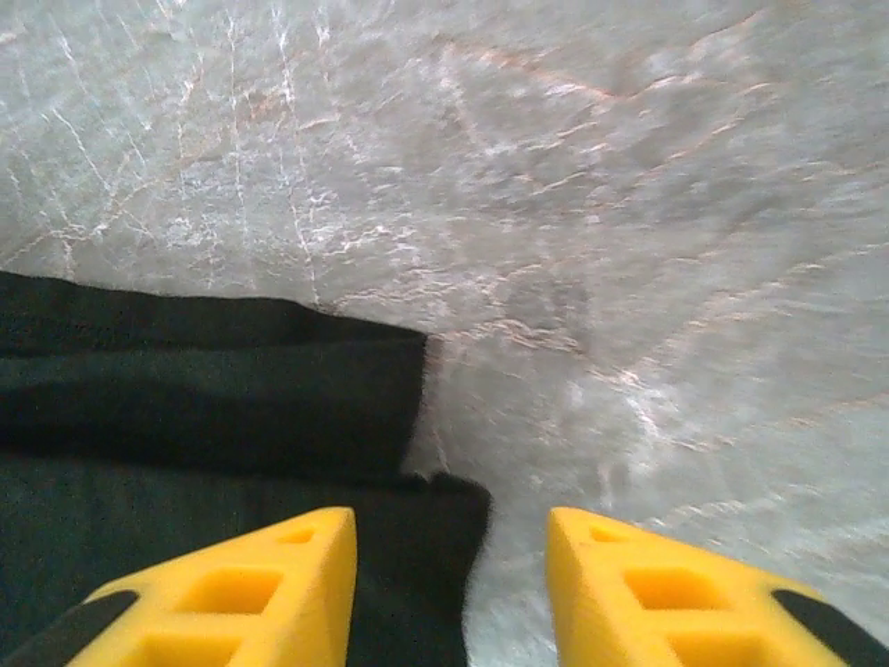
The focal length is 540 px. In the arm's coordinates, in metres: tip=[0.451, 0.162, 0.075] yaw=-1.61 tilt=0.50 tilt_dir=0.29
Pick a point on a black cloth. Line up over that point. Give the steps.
Black cloth: pixel (171, 427)
Going straight down, the gripper lands at: (486, 464)
Error right in the picture ~ -0.072 m
Error up in the picture ~ 0.012 m
Picture right, in the arm's axes = (cos(yaw), sin(yaw)) = (cos(-1.61), sin(-1.61)) = (-0.039, -0.999)
Picture up, in the arm's axes = (-sin(yaw), cos(yaw)) = (0.999, -0.039)
Move = error right * picture right + error up * picture up = -0.072 * (-0.039, -0.999) + 0.012 * (0.999, -0.039) = (0.015, 0.071) m
Goal = tip + move = (0.451, 0.162) + (0.015, 0.071) = (0.466, 0.233) m
Distance to move = sqrt(0.015**2 + 0.071**2) = 0.073 m
Lined up before the move (within 0.02 m)? 0.073 >= 0.02, so no
